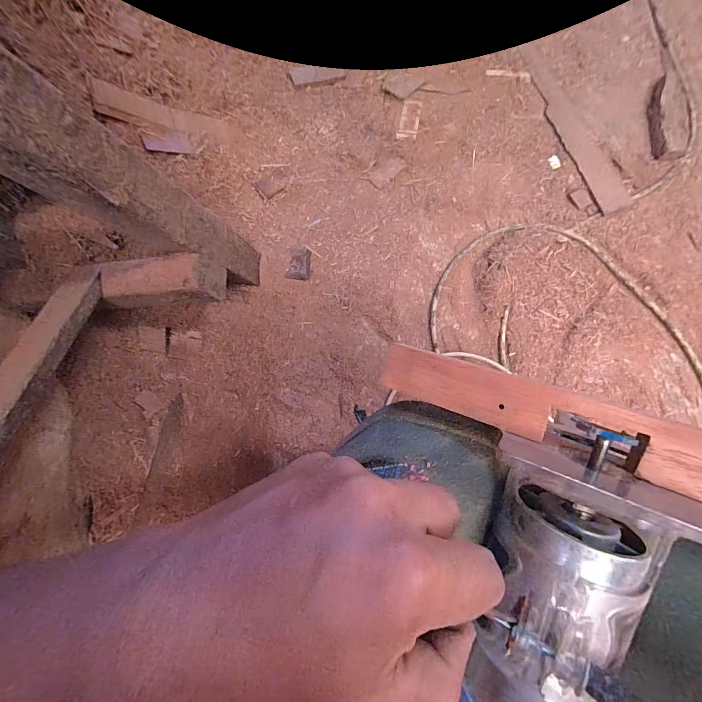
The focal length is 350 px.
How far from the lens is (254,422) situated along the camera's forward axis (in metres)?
0.60

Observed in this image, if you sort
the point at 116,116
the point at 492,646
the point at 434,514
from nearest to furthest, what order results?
1. the point at 434,514
2. the point at 492,646
3. the point at 116,116

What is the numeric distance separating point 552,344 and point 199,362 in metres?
0.60

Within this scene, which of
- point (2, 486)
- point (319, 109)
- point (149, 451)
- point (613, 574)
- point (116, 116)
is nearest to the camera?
point (613, 574)

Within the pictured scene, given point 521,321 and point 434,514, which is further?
point 521,321

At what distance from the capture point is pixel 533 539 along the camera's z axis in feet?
0.56

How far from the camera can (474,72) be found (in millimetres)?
725

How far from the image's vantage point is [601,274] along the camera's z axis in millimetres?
603

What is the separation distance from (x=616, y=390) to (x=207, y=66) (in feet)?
2.87

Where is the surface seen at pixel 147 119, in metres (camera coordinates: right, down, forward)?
(-0.313, -0.357, 0.543)

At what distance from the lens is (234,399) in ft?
2.00

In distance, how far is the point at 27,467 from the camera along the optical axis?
47.0 cm

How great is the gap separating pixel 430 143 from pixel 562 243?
31.2cm

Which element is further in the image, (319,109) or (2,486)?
(319,109)

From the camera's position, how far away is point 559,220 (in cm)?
63.1

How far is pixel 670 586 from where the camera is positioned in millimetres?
184

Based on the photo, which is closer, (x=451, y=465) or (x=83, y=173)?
(x=451, y=465)

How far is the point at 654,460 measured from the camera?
16.7 cm

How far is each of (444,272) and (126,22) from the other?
0.61 meters

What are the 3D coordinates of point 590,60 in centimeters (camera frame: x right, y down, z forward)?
(48.2, -58.5, 71.0)

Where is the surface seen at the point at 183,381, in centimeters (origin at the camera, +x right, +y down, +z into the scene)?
(-29.4, 5.4, 61.8)

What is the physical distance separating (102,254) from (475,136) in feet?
2.24

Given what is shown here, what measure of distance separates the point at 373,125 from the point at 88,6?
0.46 m
